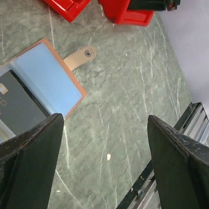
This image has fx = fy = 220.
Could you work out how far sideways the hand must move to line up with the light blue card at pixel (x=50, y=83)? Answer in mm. left: 77
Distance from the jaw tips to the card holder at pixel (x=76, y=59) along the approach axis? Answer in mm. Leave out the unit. 168
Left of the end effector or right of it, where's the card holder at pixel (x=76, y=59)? left
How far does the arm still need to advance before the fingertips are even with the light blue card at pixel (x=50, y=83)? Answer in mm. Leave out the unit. 111
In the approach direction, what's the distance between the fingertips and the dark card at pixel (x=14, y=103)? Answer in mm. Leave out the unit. 60
